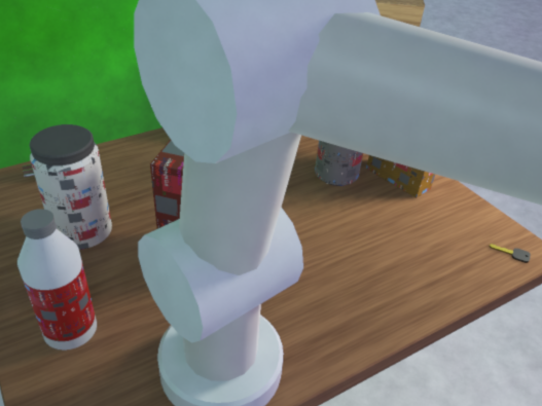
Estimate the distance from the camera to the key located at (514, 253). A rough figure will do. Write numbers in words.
Seventy-four centimetres.
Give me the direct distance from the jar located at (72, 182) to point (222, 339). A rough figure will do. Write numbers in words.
Twenty-nine centimetres.
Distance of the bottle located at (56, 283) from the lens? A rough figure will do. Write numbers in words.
Fifty-two centimetres.
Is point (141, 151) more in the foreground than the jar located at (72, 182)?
No.
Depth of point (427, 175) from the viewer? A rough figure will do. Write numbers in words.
Eighty-two centimetres.
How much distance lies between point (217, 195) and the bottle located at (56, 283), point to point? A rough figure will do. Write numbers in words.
Twenty-five centimetres.
